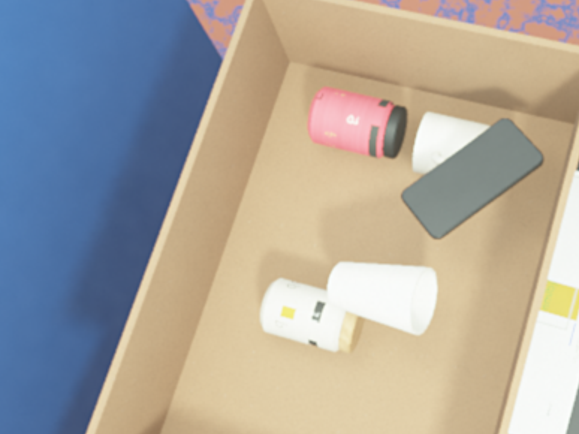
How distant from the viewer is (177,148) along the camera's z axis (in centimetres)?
130.6

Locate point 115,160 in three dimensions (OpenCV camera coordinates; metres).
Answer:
(-0.249, -0.080, 1.151)

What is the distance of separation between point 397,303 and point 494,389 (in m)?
0.185

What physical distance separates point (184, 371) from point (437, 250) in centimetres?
34.6

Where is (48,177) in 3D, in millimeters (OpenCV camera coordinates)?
(-305, -49, 1022)

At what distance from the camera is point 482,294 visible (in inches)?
35.38

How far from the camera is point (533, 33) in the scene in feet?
5.549

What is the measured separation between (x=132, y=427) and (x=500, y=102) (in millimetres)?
587

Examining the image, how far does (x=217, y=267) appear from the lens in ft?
3.218

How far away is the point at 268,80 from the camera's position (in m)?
0.995

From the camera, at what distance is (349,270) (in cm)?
83.4

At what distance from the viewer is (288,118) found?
1026 mm

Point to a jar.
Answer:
[356, 123]

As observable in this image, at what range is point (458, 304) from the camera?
901mm

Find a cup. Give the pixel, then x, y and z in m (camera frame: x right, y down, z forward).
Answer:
[385, 294], at (0.100, 0.081, 0.795)

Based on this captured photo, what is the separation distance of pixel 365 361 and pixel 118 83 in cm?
51.7
